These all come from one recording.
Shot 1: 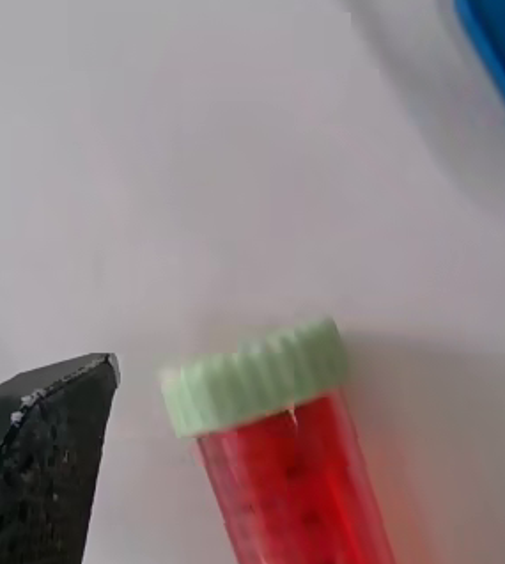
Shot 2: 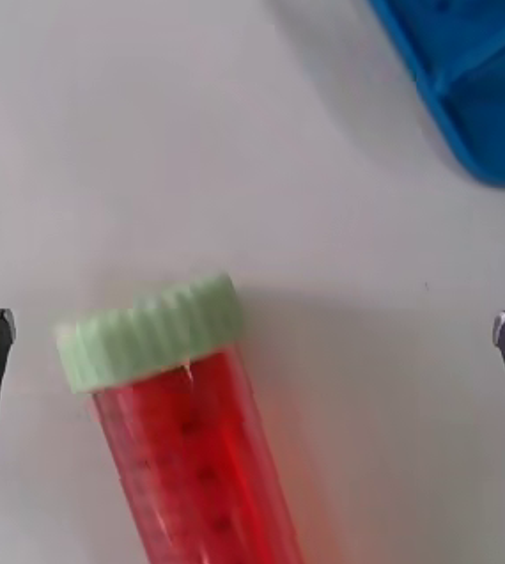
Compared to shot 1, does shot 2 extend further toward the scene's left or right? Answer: right
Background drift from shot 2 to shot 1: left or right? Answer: right
